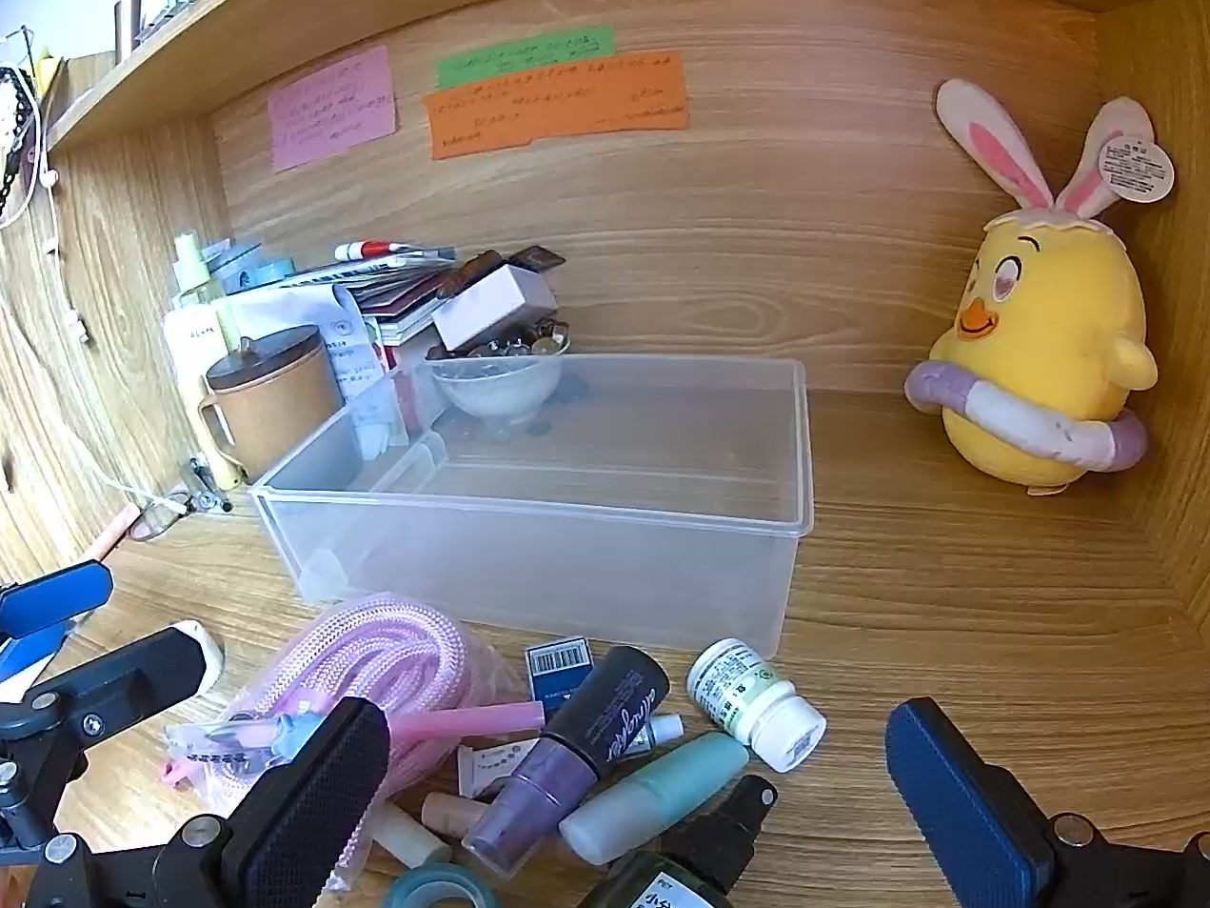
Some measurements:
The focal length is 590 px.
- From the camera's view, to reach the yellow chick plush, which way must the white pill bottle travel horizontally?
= right
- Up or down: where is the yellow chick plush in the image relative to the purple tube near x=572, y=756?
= up
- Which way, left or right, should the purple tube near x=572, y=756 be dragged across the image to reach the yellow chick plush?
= right
